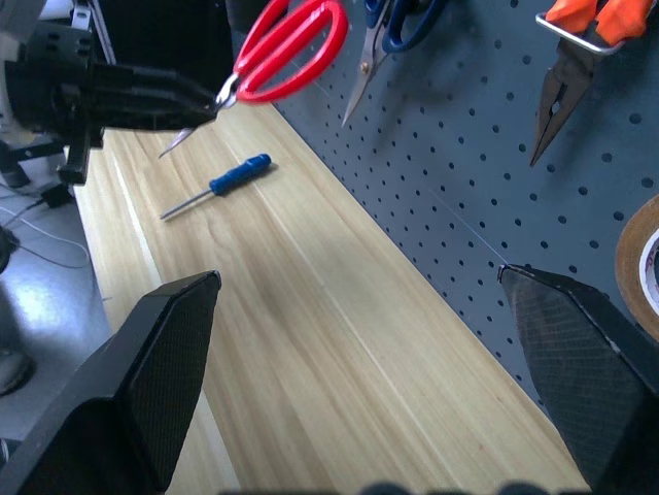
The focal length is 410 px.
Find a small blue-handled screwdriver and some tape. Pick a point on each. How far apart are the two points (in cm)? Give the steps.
Small blue-handled screwdriver: at (254, 165), depth ≈ 50.2 cm
Tape: at (636, 268), depth ≈ 21.3 cm
Difference across the image ≈ 27.6 cm
Depth difference = 50.2 - 21.3 = 28.9 cm
Straight-line distance = √(difference across the image² + depth difference²) = √(27.6² + 28.9²) = 40.0 cm
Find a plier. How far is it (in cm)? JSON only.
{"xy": [619, 21], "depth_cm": 17.2}
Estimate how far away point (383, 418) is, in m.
0.32
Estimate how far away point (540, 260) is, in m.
0.28
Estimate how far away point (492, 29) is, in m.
0.25
